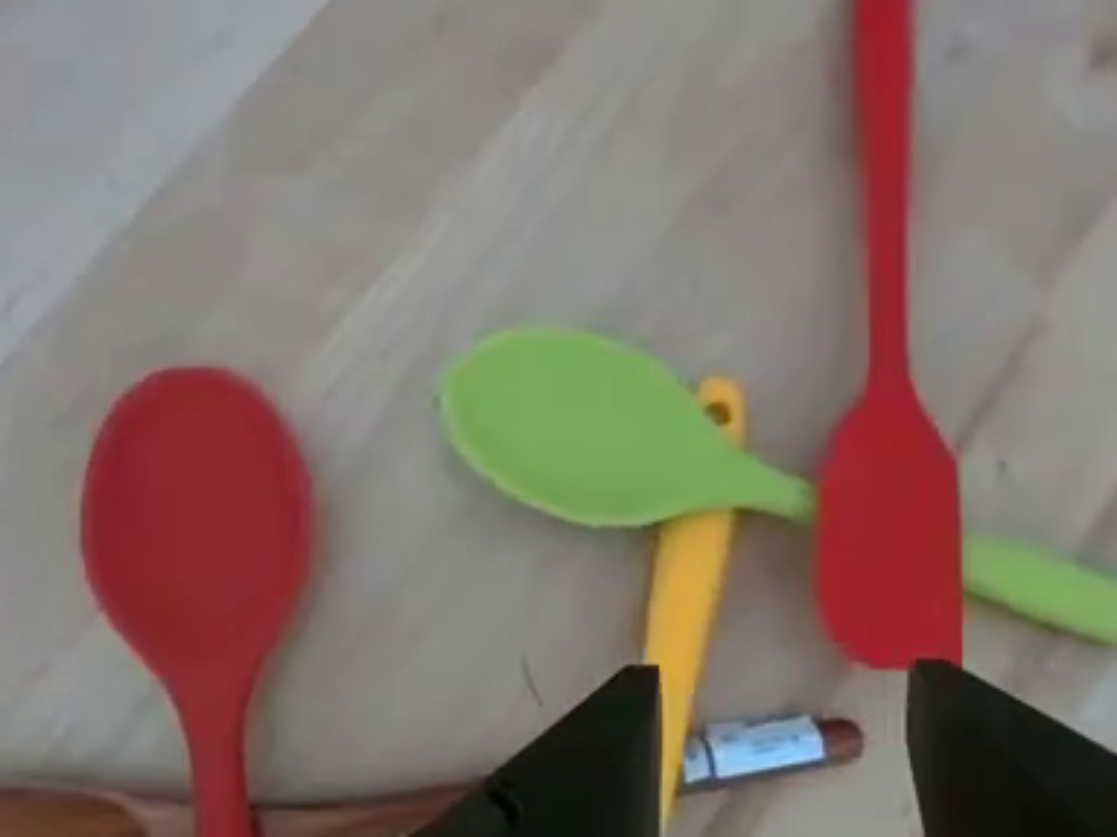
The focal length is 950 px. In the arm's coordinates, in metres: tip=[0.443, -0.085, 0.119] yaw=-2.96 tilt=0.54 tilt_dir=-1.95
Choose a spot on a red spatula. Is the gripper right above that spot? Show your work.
Red spatula: pixel (888, 433)
Spot straight below the gripper: (584, 659)
Error right in the image: about 0.068 m
Error up in the image: about 0.053 m
Image right, in the arm's axes = (cos(yaw), sin(yaw)) = (cos(-2.96), sin(-2.96)) = (-0.984, -0.181)
Image up, in the arm's axes = (-sin(yaw), cos(yaw)) = (0.181, -0.984)
Move = error right * image right + error up * image up = 0.068 * (-0.984, -0.181) + 0.053 * (0.181, -0.984) = (-0.057, -0.064) m
Target = tip + move = (0.443, -0.085) + (-0.057, -0.064) = (0.386, -0.149) m
Length of the move = sqrt((-0.057)^2 + (-0.064)^2) = 0.086 m
Lined up (within 0.02 m)? 0.086 >= 0.02, so no
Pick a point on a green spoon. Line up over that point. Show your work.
Green spoon: pixel (628, 444)
Spot straight below the gripper: (584, 659)
Error right in the image: about 0.006 m
Error up in the image: about 0.047 m
Image right, in the arm's axes = (cos(yaw), sin(yaw)) = (cos(-2.96), sin(-2.96)) = (-0.984, -0.181)
Image up, in the arm's axes = (-sin(yaw), cos(yaw)) = (0.181, -0.984)
Move = error right * image right + error up * image up = 0.006 * (-0.984, -0.181) + 0.047 * (0.181, -0.984) = (0.003, -0.047) m
Target = tip + move = (0.443, -0.085) + (0.003, -0.047) = (0.446, -0.132) m
Length of the move = sqrt(0.003^2 + (-0.047)^2) = 0.047 m
Lined up before moving (within 0.02 m)? 0.047 >= 0.02, so no
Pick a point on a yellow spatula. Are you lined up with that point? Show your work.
Yellow spatula: pixel (683, 619)
Spot straight below the gripper: (584, 659)
Error right in the image: about 0.020 m
Error up in the image: about 0.009 m
Image right, in the arm's axes = (cos(yaw), sin(yaw)) = (cos(-2.96), sin(-2.96)) = (-0.984, -0.181)
Image up, in the arm's axes = (-sin(yaw), cos(yaw)) = (0.181, -0.984)
Move = error right * image right + error up * image up = 0.020 * (-0.984, -0.181) + 0.009 * (0.181, -0.984) = (-0.018, -0.012) m
Target = tip + move = (0.443, -0.085) + (-0.018, -0.012) = (0.425, -0.097) m
Length of the move = sqrt((-0.018)^2 + (-0.012)^2) = 0.022 m
Lined up (within 0.02 m)? 0.022 >= 0.02, so no
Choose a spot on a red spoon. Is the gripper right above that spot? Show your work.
Red spoon: pixel (196, 564)
Spot straight below the gripper: (584, 659)
Error right in the image: about -0.080 m
Error up in the image: about 0.020 m
Image right, in the arm's axes = (cos(yaw), sin(yaw)) = (cos(-2.96), sin(-2.96)) = (-0.984, -0.181)
Image up, in the arm's axes = (-sin(yaw), cos(yaw)) = (0.181, -0.984)
Move = error right * image right + error up * image up = -0.080 * (-0.984, -0.181) + 0.020 * (0.181, -0.984) = (0.082, -0.005) m
Target = tip + move = (0.443, -0.085) + (0.082, -0.005) = (0.525, -0.090) m
Length of the move = sqrt(0.082^2 + (-0.005)^2) = 0.082 m
Lined up (within 0.02 m)? 0.082 >= 0.02, so no
